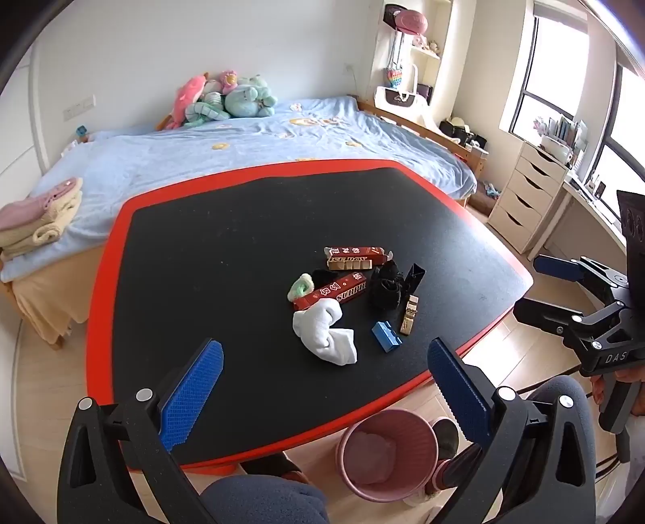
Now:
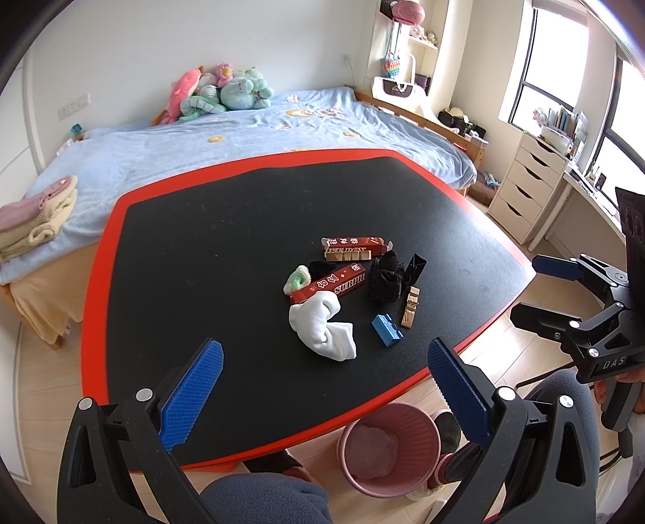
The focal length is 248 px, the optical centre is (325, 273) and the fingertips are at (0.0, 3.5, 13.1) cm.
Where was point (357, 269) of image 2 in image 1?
[358, 278]
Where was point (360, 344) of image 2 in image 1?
[361, 350]
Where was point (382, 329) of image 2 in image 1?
[382, 335]
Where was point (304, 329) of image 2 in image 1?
[308, 335]
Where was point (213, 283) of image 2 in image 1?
[218, 289]
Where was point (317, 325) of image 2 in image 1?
[320, 330]
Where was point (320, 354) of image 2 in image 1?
[322, 359]
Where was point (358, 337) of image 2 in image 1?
[358, 342]
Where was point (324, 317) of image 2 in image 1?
[326, 323]
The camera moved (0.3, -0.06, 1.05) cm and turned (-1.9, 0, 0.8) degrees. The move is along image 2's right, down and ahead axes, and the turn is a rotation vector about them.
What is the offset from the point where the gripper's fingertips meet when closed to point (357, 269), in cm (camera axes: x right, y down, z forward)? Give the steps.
Match in image 1: (358, 278)
Lens distortion: small
Without the rotation = (358, 278) rotated by (1.9, 0, -0.8) degrees = (358, 269)
Parallax in x = 358 - 357 = 1 px, too small to triangulate
Depth by eye: about 29.0 cm
Right of the camera = (x - centre x) * depth / focal length = (357 - 325) * 29.0 / 248 = 3.7 cm
Down from the camera = (y - centre y) * depth / focal length = (269 - 273) * 29.0 / 248 = -0.5 cm
From the fingertips = (right, down, depth) - fingertips = (3.7, -0.5, 29.0) - (0.0, 3.5, 13.1) = (3.7, -4.0, 15.9) cm
Between the fingers? no
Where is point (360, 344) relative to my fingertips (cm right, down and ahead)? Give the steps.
Match in image 1: (361, 350)
Lens distortion: small
Without the rotation = (361, 350) rotated by (1.9, 0, -0.8) degrees = (362, 341)
Parallax in y = 341 - 344 = -3 px, too small to triangulate
Depth by eye: about 24.1 cm
Right of the camera: about 3.6 cm
Down from the camera: about 7.2 cm
From the fingertips = (right, down, depth) - fingertips = (3.6, 7.2, 24.1) - (0.0, 3.5, 13.1) = (3.6, 3.7, 11.0) cm
Between the fingers? no
